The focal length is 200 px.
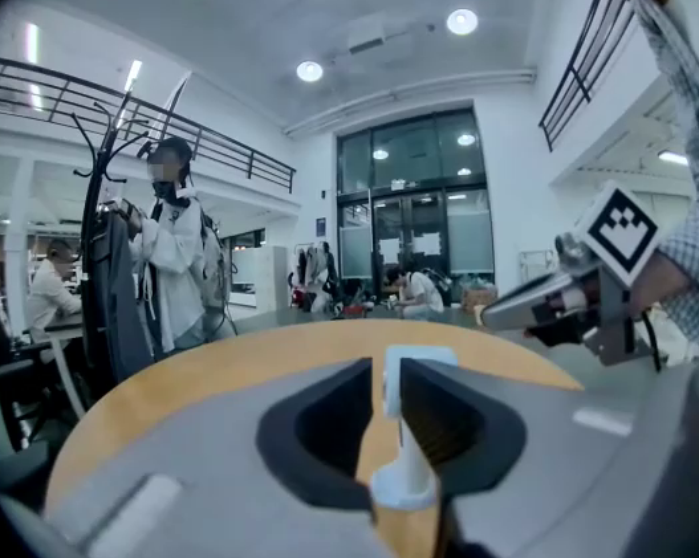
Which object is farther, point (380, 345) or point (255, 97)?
point (255, 97)

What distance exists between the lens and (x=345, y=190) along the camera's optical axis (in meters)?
4.394

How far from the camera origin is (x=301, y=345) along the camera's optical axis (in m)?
0.633

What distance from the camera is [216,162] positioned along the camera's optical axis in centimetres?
306.4

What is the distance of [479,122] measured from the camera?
2.607 meters

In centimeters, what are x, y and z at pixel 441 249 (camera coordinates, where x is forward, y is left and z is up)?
(351.7, -173.9, 54.8)

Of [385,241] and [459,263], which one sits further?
[385,241]

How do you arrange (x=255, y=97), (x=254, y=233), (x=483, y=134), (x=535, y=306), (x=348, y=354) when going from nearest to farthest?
(x=535, y=306) → (x=348, y=354) → (x=483, y=134) → (x=255, y=97) → (x=254, y=233)

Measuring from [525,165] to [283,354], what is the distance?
4.302 metres

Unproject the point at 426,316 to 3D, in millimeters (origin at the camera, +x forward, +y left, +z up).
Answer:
(1942, -780, -393)

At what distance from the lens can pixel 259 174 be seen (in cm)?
389.8

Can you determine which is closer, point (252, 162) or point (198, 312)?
point (198, 312)

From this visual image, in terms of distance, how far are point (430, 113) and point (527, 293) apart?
4886 millimetres

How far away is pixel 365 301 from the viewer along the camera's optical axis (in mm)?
4099

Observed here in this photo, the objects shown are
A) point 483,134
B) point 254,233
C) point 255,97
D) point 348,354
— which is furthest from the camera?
point 254,233

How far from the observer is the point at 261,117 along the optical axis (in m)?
3.678

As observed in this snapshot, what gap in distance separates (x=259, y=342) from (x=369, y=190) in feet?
13.236

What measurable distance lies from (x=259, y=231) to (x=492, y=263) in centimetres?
589.3

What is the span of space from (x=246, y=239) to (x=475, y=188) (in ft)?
20.288

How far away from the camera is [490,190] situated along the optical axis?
2762mm

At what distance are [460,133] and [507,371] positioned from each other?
14.991ft

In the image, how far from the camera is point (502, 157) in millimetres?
2538

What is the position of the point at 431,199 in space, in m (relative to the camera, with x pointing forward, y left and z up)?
(3.510, -1.595, 1.569)
